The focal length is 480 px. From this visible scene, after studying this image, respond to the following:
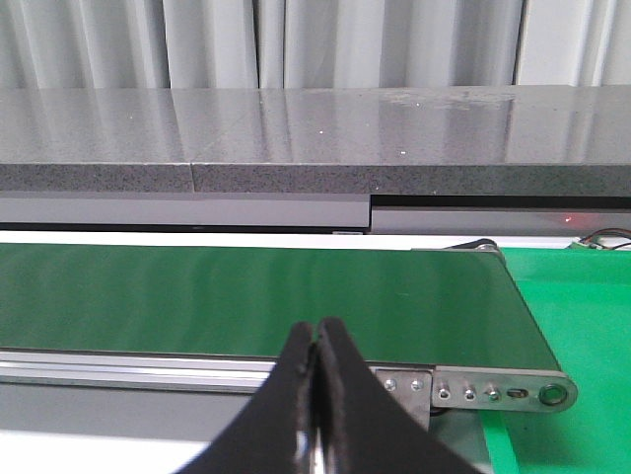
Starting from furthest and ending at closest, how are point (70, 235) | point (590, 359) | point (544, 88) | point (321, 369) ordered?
point (544, 88), point (70, 235), point (590, 359), point (321, 369)

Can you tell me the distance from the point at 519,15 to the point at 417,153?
0.662m

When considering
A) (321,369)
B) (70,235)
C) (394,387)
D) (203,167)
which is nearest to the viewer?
(321,369)

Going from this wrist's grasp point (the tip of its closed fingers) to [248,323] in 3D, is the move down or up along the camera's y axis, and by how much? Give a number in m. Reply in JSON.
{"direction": "down", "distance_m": 0.036}

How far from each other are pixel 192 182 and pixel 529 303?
403 mm

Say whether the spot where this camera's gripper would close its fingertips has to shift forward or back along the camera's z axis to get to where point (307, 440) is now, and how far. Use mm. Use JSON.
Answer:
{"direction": "back", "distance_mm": 48}

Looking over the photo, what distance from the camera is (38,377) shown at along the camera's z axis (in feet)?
1.056

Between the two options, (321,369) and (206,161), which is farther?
(206,161)

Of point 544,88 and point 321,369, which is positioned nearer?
point 321,369

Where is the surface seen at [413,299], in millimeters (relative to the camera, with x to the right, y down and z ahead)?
(75, 54, 358)

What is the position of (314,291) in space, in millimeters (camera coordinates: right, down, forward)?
(1, 51, 371)

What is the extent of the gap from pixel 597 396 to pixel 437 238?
0.918 ft

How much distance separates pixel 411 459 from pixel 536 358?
26.7cm

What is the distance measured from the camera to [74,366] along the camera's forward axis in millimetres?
316

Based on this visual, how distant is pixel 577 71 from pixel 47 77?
4.078 feet

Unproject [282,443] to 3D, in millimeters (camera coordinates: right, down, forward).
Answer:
(-4, 30, 67)

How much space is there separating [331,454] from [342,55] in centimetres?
116.7

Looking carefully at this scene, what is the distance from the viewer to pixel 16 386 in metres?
0.378

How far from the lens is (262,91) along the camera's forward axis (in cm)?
111.5

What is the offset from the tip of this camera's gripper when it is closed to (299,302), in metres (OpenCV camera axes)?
(-0.013, 0.025, 0.242)

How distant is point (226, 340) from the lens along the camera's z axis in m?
0.320

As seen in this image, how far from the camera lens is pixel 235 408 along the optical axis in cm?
36.0

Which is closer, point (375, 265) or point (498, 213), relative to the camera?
point (375, 265)

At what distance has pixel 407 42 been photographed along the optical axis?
45.07 inches

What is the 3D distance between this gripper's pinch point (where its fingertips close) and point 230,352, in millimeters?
207

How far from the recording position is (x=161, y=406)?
0.363 meters

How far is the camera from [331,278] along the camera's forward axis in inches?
15.23
